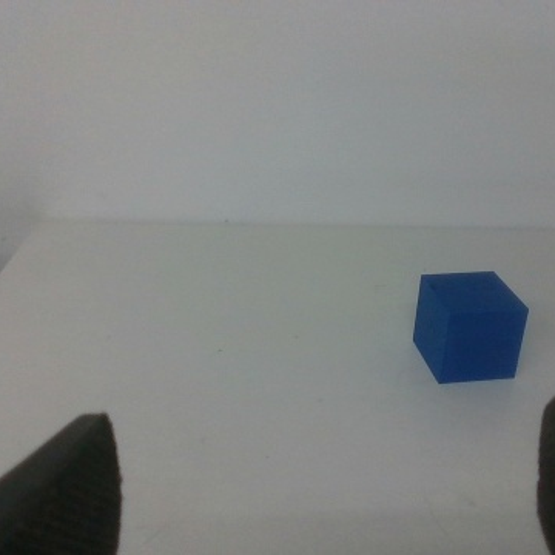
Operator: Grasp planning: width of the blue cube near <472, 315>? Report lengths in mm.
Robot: It's about 75 mm across.
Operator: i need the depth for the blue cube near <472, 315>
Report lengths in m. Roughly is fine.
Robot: It's about 0.42 m away.
